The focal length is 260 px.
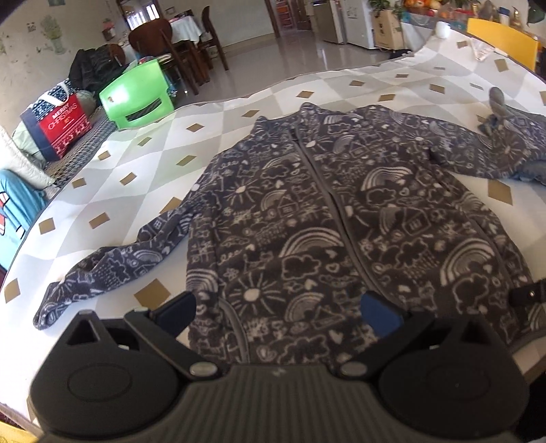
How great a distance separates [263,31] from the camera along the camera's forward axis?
339.9 cm

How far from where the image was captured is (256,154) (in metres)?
0.430

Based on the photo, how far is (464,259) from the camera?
0.208 m

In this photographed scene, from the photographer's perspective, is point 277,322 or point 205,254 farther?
point 205,254

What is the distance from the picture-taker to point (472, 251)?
8.20 inches

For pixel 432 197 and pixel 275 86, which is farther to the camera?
pixel 275 86

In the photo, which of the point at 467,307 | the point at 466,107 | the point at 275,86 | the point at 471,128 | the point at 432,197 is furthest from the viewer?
the point at 275,86

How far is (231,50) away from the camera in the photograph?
3.243 meters

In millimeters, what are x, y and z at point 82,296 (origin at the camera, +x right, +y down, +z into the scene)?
(-277, 86, 273)

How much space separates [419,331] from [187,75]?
2380mm

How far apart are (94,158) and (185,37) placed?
6.216 ft

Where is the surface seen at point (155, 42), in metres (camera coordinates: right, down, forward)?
(-1.002, -1.574, 1.445)

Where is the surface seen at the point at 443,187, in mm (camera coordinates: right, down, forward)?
(222, -64, 286)

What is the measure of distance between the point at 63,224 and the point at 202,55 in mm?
2804

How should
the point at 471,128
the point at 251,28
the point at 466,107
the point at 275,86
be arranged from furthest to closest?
the point at 251,28 > the point at 275,86 > the point at 466,107 > the point at 471,128

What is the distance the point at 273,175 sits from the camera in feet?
1.244

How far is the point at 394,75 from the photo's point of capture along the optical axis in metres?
0.657

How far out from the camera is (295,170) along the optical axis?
38.1 centimetres

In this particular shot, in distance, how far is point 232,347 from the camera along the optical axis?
8.93 inches

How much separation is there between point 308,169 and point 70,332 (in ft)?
1.161

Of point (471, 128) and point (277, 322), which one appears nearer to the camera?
point (277, 322)

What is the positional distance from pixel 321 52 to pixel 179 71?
144.0 cm

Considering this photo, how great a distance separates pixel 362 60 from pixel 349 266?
2222 millimetres
